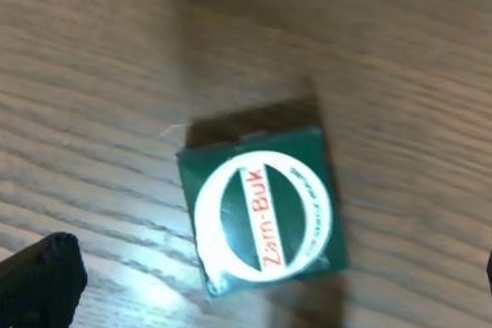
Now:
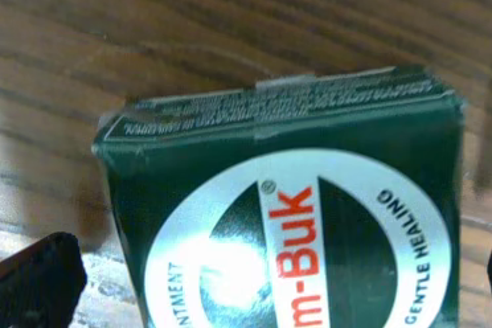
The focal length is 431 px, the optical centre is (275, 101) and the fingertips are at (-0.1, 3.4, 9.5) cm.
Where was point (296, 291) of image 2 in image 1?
[261, 218]
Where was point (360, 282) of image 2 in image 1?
[289, 213]
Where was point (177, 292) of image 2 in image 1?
[209, 219]
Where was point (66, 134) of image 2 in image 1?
[157, 167]
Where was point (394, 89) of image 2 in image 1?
[295, 129]
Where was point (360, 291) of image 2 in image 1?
[289, 218]
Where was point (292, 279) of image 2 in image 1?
[259, 212]
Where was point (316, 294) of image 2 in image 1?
[269, 220]
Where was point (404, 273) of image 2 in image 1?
[307, 207]
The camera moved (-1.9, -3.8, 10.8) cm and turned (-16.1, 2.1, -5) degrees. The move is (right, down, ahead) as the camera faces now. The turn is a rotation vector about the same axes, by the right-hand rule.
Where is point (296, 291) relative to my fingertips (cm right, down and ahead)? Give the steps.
Same point in image 1: (261, 218)
Lens distortion: small
Corrected for the turn = (261, 218) rotated by (16.1, -2.1, 5) degrees = (241, 92)
Disparity in y = 92 - 291 = -199 px
Pixels from centre = 92 - 101 = -9 px
Depth = (focal length * move down - pixels from centre * move ahead) / disparity = (431 * (-3.8) - (-9) * 10.8) / (-199) = (-1637.8 - (-97.2)) / (-199) = -1540.6 / (-199) = 7.7 cm
Right of the camera = (x - centre x) * depth / focal length = (296 - 275) * 7.7 / 431 = 0.4 cm
Down from the camera = (y - centre y) * depth / focal length = (291 - 101) * 7.7 / 431 = 3.4 cm
From the fingertips = (right, down, depth) - fingertips = (0.4, 3.4, 7.7) - (-0.1, 3.4, 9.5) = (0.5, 0.0, -1.8) cm
Between the fingers? yes
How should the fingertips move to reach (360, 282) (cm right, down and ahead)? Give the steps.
Same point in image 1: (289, 213)
Lens distortion: small
Corrected for the turn = (289, 213) rotated by (16.1, -2.1, 5) degrees = (269, 90)
Disparity in y = 90 - 282 = -192 px
Pixels from centre = 90 - 101 = -11 px
Depth = (focal length * move down - pixels from centre * move ahead) / disparity = (431 * (-3.8) - (-11) * 10.8) / (-192) = (-1637.8 - (-118.8)) / (-192) = -1519 / (-192) = 7.9 cm
Right of the camera = (x - centre x) * depth / focal length = (360 - 275) * 7.9 / 431 = 1.6 cm
Down from the camera = (y - centre y) * depth / focal length = (282 - 101) * 7.9 / 431 = 3.3 cm
From the fingertips = (right, down, depth) - fingertips = (1.6, 3.3, 7.9) - (-0.1, 3.4, 9.5) = (1.7, -0.1, -1.6) cm
Between the fingers? yes
